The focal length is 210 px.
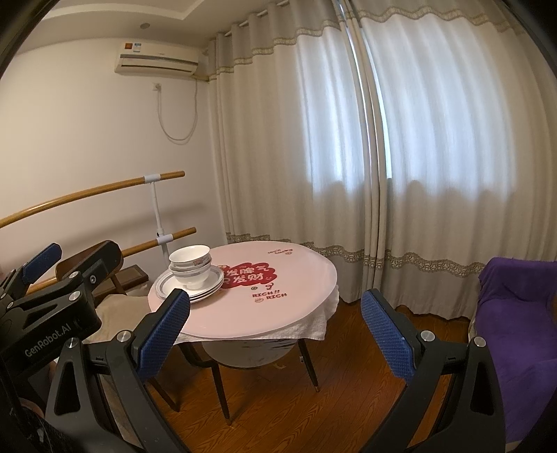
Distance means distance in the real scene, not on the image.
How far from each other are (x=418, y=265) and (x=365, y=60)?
1.200 meters

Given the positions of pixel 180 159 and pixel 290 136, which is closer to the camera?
pixel 290 136

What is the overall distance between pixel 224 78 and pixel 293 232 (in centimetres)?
145.7

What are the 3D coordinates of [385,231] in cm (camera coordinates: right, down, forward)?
(61.2, 1.5, 107.4)

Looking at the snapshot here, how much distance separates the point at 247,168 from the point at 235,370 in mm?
1411

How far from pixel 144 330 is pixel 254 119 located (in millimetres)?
1629

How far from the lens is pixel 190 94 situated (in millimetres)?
1643

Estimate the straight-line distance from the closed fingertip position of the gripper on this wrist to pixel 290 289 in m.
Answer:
0.422

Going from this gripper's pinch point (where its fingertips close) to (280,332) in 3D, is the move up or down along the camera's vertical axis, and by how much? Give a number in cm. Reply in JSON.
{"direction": "down", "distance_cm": 16.9}

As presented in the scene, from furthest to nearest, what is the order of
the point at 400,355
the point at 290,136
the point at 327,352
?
the point at 290,136 > the point at 327,352 > the point at 400,355

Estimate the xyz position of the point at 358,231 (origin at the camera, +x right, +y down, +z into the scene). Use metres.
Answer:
(0.503, 0.015, 1.232)

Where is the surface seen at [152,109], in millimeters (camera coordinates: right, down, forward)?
(-1052, -1028, 1417)

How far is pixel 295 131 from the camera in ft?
4.228

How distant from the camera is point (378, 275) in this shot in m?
1.146

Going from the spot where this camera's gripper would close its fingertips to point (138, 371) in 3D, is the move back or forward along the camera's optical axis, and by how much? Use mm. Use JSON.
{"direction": "back", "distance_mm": 76}

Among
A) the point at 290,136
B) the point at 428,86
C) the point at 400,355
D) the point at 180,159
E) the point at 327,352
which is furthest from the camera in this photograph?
the point at 180,159

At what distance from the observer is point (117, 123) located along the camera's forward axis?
1.214 metres

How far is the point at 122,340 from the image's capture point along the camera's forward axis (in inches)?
2.39

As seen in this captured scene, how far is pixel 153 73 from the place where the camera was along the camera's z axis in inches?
51.34

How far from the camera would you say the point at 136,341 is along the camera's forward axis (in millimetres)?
63

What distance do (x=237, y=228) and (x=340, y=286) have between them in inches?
40.64

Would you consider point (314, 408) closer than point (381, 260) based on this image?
Yes

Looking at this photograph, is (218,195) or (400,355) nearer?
(400,355)

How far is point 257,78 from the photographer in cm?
128.0

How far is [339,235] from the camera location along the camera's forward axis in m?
1.338

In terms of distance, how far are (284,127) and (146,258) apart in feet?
4.988

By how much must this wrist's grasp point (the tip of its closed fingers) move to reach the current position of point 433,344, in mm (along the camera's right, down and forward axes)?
(61, 9, -71)
